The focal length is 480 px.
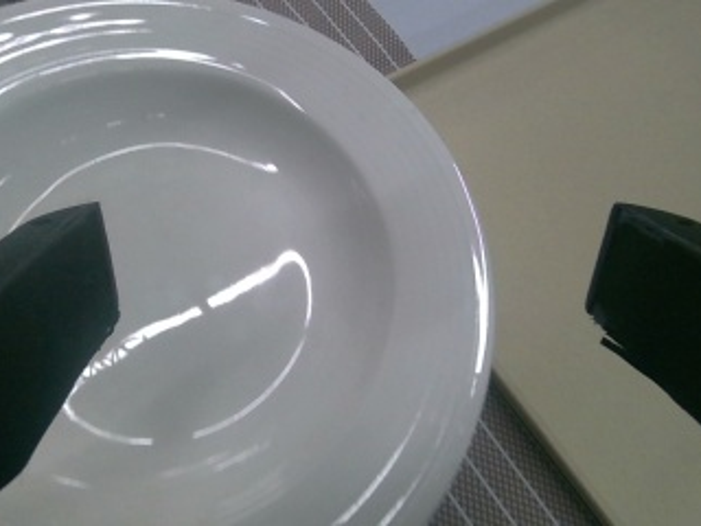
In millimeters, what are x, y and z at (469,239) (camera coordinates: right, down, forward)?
(40, -8, 164)

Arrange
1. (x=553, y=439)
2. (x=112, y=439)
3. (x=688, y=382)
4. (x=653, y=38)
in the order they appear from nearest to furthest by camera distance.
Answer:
(x=688, y=382) < (x=112, y=439) < (x=553, y=439) < (x=653, y=38)

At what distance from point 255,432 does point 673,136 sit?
0.809 ft

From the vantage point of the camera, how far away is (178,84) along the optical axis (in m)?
0.178

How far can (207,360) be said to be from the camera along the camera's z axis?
0.158m

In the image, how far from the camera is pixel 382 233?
0.168 meters

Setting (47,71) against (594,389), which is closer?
(47,71)

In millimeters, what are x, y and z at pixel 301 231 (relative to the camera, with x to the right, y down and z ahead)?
(-19, -12, 181)

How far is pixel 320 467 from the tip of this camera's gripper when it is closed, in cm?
6.7

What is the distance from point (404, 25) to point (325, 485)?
8.58 inches

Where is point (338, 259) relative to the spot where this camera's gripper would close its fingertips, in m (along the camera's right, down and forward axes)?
(-0.003, 0.003, 0.069)

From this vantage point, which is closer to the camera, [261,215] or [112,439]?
[112,439]

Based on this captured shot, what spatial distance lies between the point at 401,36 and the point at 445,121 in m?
0.055

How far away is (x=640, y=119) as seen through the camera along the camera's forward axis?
0.815 ft

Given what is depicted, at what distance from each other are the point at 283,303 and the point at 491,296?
2.80 inches

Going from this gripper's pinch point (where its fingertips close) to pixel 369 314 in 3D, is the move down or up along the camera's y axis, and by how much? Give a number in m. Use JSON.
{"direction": "down", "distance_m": 0.022}

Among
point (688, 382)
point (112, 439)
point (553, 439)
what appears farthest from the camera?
point (553, 439)

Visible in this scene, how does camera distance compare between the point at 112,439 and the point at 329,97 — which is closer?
the point at 112,439

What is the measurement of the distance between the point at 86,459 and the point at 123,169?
102mm

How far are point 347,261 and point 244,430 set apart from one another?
0.068m

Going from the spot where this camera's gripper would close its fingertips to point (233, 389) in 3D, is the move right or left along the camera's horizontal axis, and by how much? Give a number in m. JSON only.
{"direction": "left", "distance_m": 0.037}

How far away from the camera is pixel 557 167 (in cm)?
22.6

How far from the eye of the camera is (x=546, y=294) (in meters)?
0.200

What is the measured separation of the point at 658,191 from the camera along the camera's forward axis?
0.233 m

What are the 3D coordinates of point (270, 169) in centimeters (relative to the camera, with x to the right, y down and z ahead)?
(-3.2, -3.7, 18.7)

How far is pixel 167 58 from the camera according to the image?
0.572ft

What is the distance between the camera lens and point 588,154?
0.763 ft
